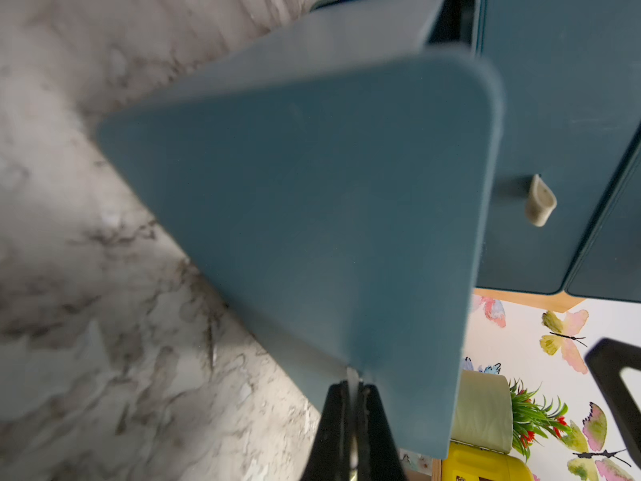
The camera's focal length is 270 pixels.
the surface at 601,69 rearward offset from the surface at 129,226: 3.2 cm
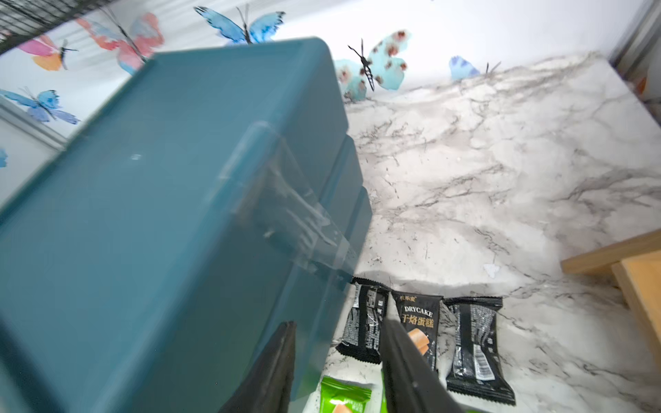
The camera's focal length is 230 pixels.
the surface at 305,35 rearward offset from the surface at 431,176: 5.5 cm
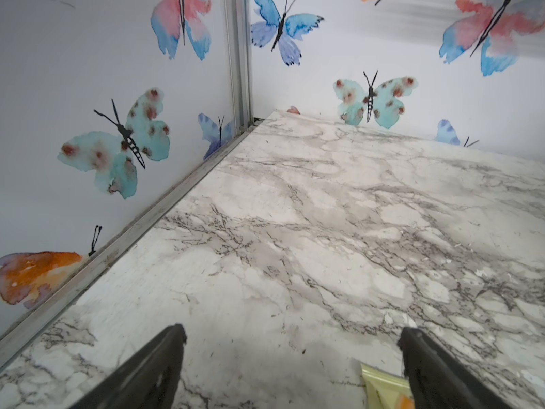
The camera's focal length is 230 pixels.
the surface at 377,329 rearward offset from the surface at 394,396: 3.1 cm
